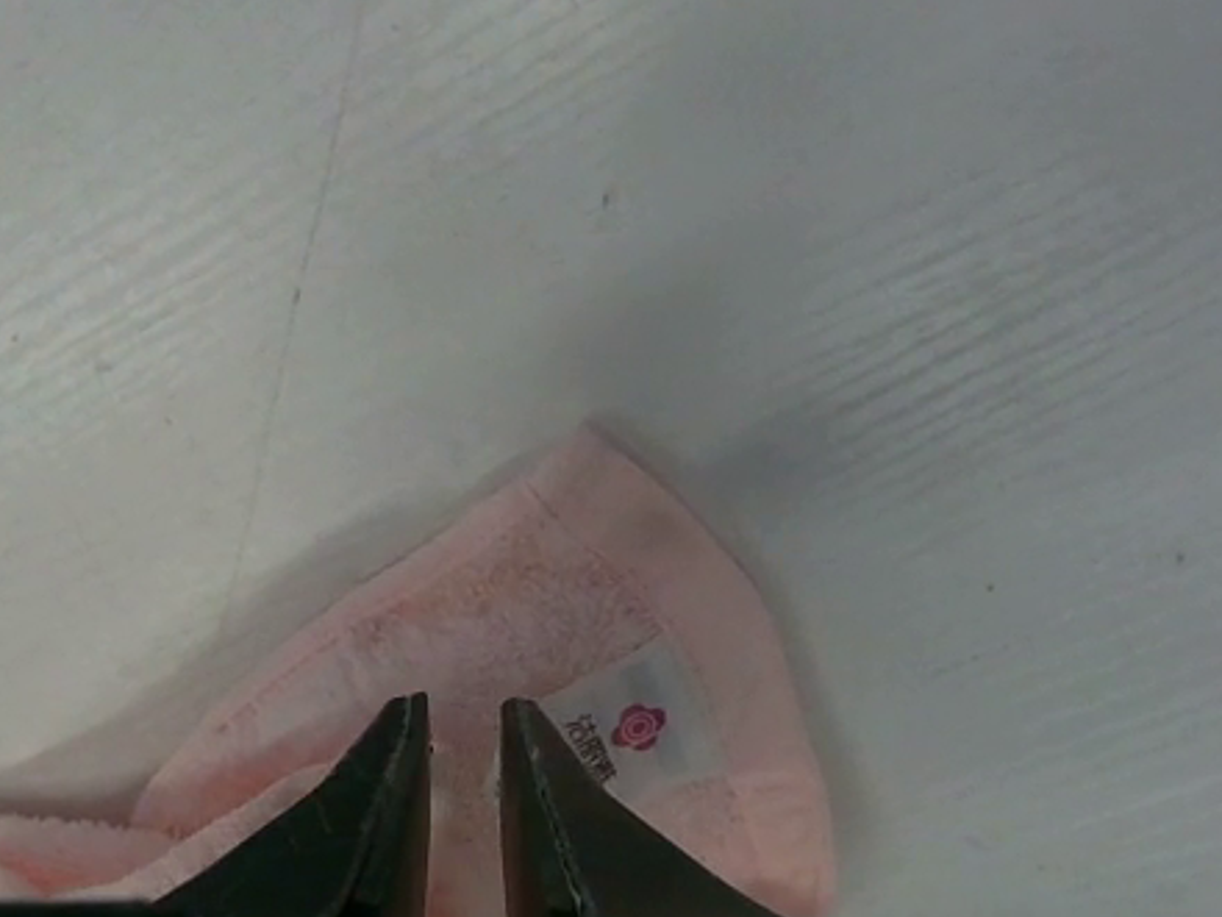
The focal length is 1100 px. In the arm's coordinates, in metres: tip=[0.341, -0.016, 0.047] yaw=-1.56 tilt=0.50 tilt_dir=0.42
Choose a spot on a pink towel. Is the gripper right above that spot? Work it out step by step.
Pink towel: pixel (576, 590)
Going straight down, the gripper lands at: (514, 606)
Offset right in the image ≈ 0.010 m
Offset up in the image ≈ 0.004 m
Image right, in the arm's axes = (cos(yaw), sin(yaw)) = (cos(-1.56), sin(-1.56)) = (0.011, -1.000)
Image up, in the arm's axes = (-sin(yaw), cos(yaw)) = (1.000, 0.011)
Move = offset right × image right + offset up × image up = 0.010 × (0.011, -1.000) + 0.004 × (1.000, 0.011) = (0.004, -0.010) m
Target = tip + move = (0.341, -0.016) + (0.004, -0.010) = (0.345, -0.026) m
Length of the move = √(0.004² + (-0.010)²) = 0.011 m
Lined up (within 0.02 m)? 0.011 < 0.02, so yes
